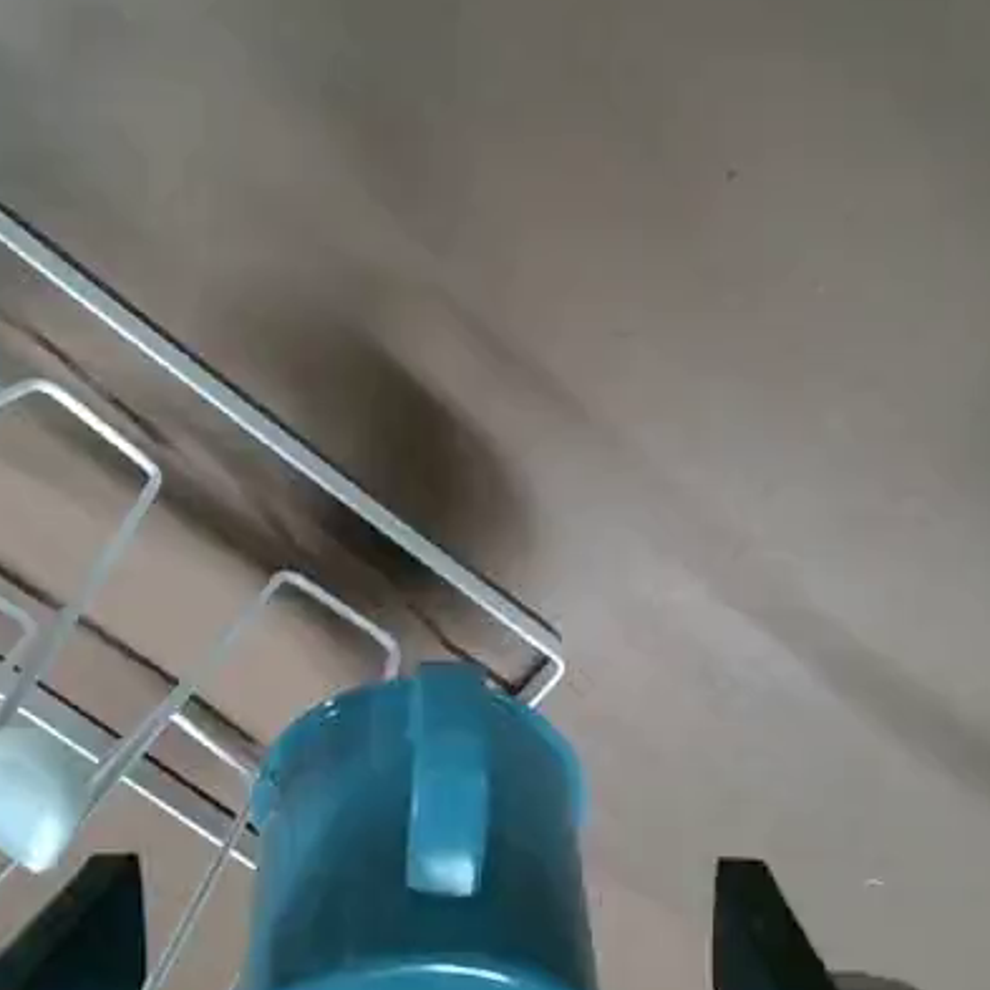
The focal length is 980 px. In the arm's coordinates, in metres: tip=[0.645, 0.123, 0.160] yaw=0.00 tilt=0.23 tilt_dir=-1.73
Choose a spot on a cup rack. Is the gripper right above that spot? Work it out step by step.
Cup rack: pixel (260, 426)
Going straight down, the gripper lands at: (438, 846)
Gap right in the image: about -0.069 m
Gap up in the image: about 0.036 m
Image right, in the arm's axes = (cos(yaw), sin(yaw)) = (cos(0.00), sin(0.00)) = (1.000, 0.000)
Image up, in the arm's axes = (-sin(yaw), cos(yaw)) = (0.000, 1.000)
Move = gap right * image right + gap up * image up = -0.069 * (1.000, 0.000) + 0.036 * (0.000, 1.000) = (-0.069, 0.036) m
New position = tip + move = (0.645, 0.123) + (-0.069, 0.036) = (0.576, 0.159) m
Distance to move = sqrt((-0.069)^2 + 0.036^2) = 0.078 m
Lined up (within 0.02 m)? 0.078 >= 0.02, so no
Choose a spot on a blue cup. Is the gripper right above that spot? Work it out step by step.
Blue cup: pixel (421, 923)
Going straight down, the gripper lands at: (438, 846)
Gap right in the image: about -0.002 m
Gap up in the image: about -0.009 m
Image right, in the arm's axes = (cos(yaw), sin(yaw)) = (cos(0.00), sin(0.00)) = (1.000, 0.000)
Image up, in the arm's axes = (-sin(yaw), cos(yaw)) = (0.000, 1.000)
Move = gap right * image right + gap up * image up = -0.002 * (1.000, 0.000) + (-0.009) * (0.000, 1.000) = (-0.002, -0.009) m
New position = tip + move = (0.645, 0.123) + (-0.002, -0.009) = (0.643, 0.114) m
Distance to move = sqrt((-0.002)^2 + (-0.009)^2) = 0.009 m
Lined up (within 0.02 m)? 0.009 < 0.02, so yes
